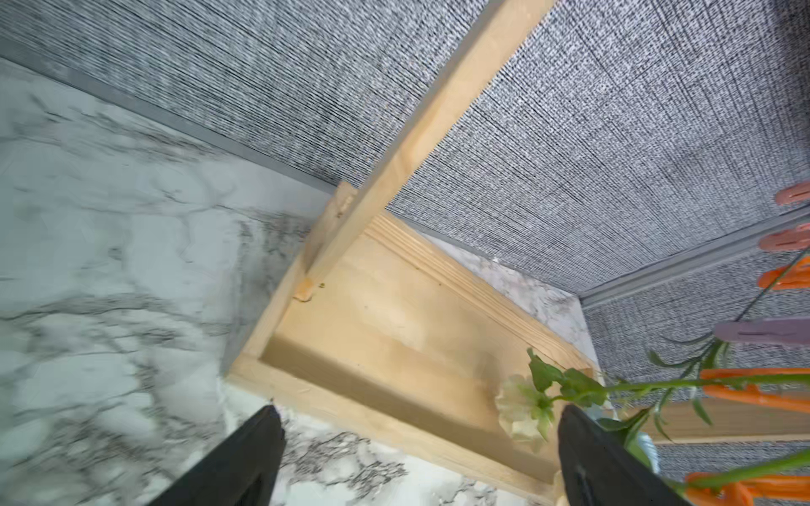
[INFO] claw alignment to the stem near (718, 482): right by 0.181 metres, down by 0.099 metres
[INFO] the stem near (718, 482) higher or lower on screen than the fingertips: lower
